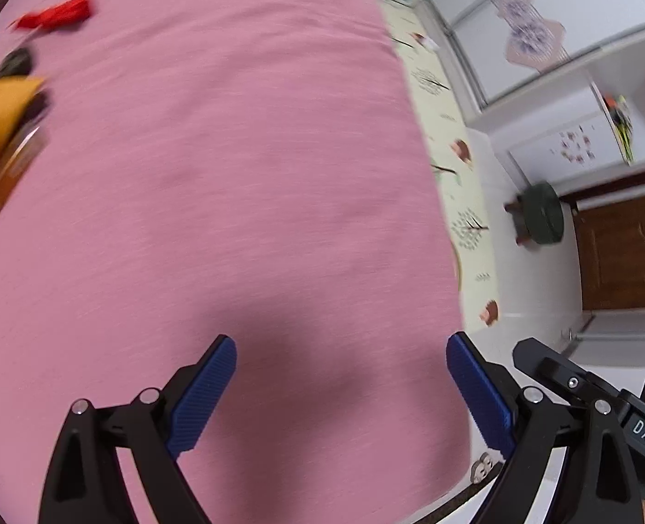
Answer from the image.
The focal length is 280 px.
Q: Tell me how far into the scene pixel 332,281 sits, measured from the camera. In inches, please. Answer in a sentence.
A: I'd say 9.5 in.
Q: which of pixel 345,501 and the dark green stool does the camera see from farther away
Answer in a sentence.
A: That's the dark green stool.
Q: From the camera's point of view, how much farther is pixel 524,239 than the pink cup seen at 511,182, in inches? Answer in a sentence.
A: There isn't a pink cup in this view.
